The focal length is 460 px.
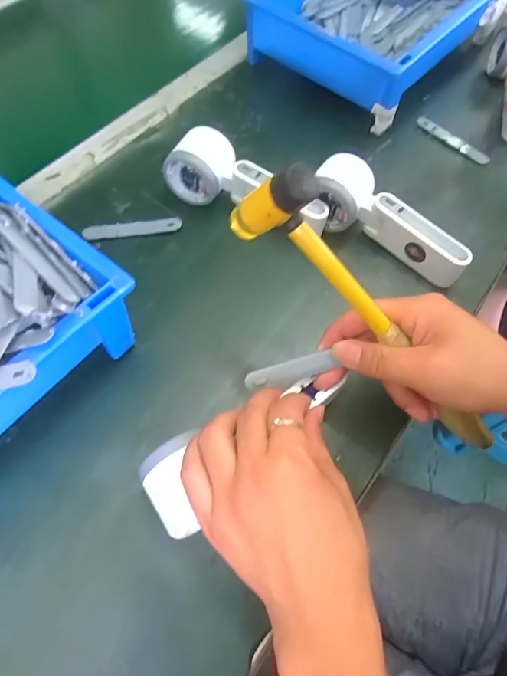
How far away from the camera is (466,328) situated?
0.30 metres

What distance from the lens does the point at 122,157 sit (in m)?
0.50

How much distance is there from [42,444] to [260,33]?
509 mm

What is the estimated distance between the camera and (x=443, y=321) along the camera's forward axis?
301mm

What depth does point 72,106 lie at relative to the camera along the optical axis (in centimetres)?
158.1

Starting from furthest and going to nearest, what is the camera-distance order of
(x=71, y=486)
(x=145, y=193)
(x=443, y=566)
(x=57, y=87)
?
1. (x=57, y=87)
2. (x=145, y=193)
3. (x=443, y=566)
4. (x=71, y=486)

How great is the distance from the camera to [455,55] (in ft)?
2.13

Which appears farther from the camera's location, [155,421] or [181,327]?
[181,327]

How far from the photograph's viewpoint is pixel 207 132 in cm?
44.5

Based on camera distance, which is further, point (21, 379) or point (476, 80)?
point (476, 80)

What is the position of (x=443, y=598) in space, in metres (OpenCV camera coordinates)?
(0.167, 0.229, 0.401)

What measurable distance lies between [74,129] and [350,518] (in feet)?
6.10

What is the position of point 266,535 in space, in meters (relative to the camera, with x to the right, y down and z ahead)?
(0.007, 0.107, 0.247)

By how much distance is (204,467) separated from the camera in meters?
0.27

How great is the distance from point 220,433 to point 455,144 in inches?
17.99

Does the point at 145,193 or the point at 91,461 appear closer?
the point at 91,461

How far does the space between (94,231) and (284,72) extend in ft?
1.03

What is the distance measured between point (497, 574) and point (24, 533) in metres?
0.39

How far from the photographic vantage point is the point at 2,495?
33.8 centimetres

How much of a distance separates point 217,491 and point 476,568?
0.28 metres

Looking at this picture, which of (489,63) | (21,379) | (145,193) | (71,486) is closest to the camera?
(21,379)

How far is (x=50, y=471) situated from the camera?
346 millimetres

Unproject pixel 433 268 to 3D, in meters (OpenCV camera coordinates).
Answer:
(0.167, -0.064, 0.423)
